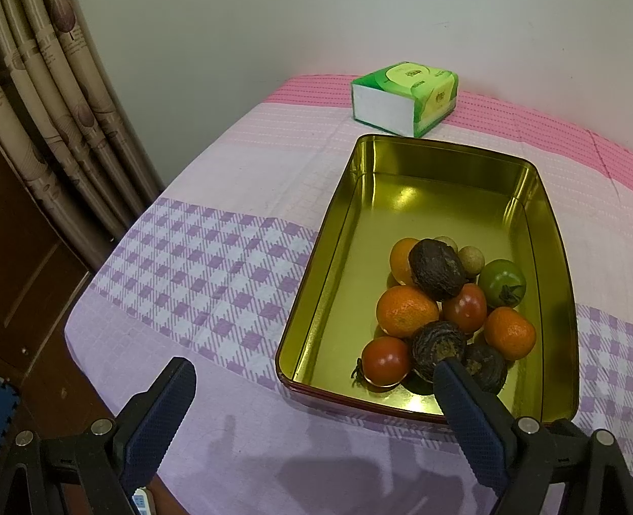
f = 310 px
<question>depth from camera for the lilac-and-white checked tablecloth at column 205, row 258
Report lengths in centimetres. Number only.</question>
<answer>27.3</answer>
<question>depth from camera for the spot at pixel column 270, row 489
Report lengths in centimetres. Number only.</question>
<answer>15.0</answer>
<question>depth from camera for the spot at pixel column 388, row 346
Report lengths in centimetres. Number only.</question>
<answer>17.3</answer>
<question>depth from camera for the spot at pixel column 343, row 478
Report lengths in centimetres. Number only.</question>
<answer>15.1</answer>
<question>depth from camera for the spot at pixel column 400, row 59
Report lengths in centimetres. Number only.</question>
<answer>45.5</answer>
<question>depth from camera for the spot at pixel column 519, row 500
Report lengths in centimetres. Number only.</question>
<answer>3.8</answer>
